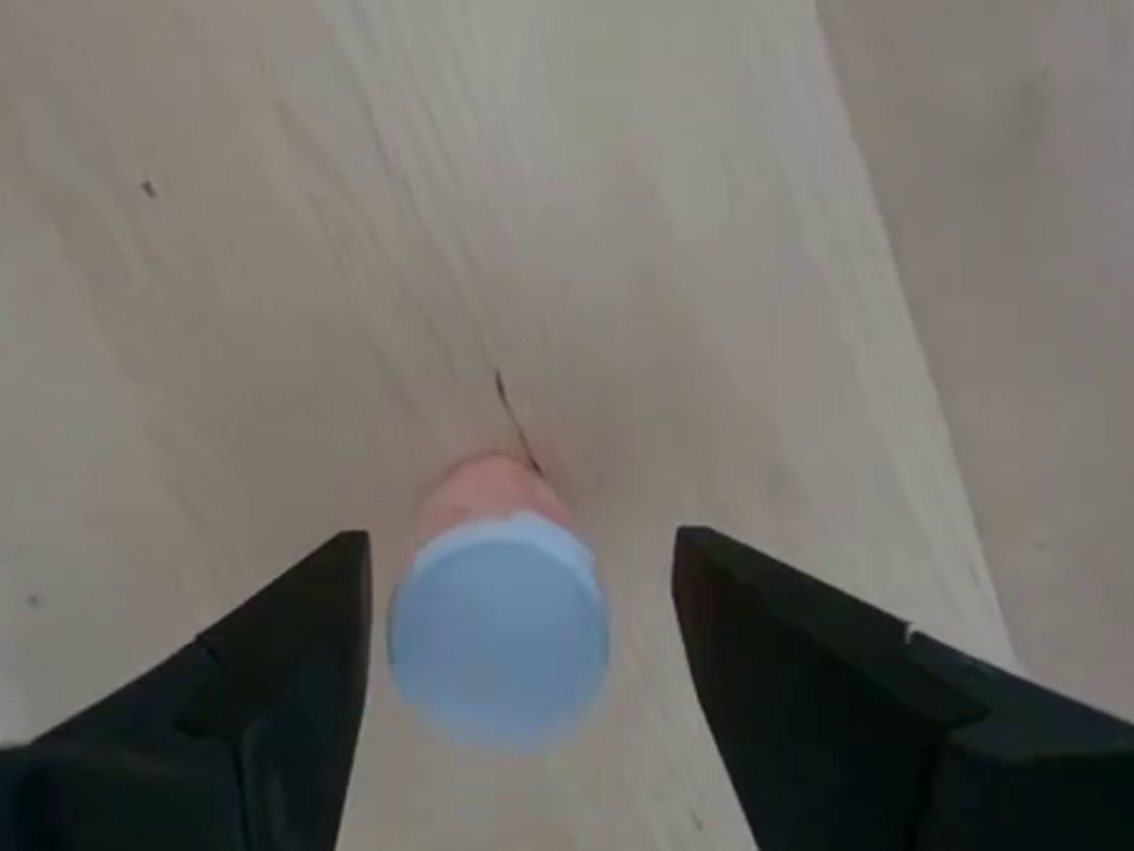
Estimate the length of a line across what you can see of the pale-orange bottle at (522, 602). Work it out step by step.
Real size ≈ 2.5 cm
Edges: (392, 602), (602, 602)
Size in the image = 602 − 392 = 210 px
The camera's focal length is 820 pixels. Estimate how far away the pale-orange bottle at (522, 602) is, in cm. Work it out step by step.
Distance from the camera = focal length × real size / size in the image = 820 × 2.5 / 210 = 9.8 cm
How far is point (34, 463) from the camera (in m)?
0.161
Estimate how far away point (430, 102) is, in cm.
14.7
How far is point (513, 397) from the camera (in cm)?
15.4
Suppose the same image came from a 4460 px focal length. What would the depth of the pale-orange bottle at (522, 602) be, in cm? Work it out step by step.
Distance from the camera = focal length × real size / size in the image = 4460 × 2.5 / 210 = 53.1 cm
